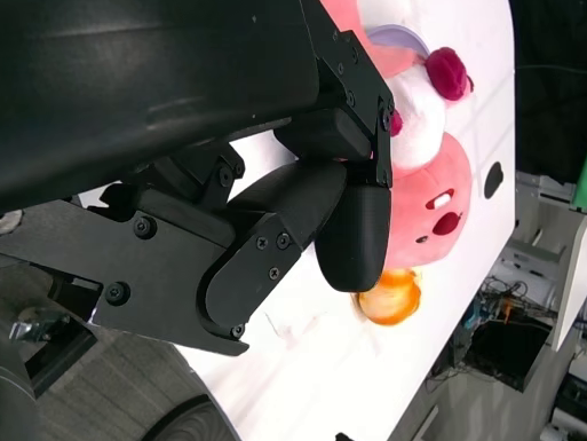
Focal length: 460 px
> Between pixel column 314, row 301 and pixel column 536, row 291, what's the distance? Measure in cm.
About 255.1 cm.
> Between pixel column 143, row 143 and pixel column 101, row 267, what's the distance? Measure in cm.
About 2.7 cm.
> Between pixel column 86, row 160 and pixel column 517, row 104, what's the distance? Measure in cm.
About 106.0 cm.
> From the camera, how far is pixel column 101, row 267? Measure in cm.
About 8.1 cm.
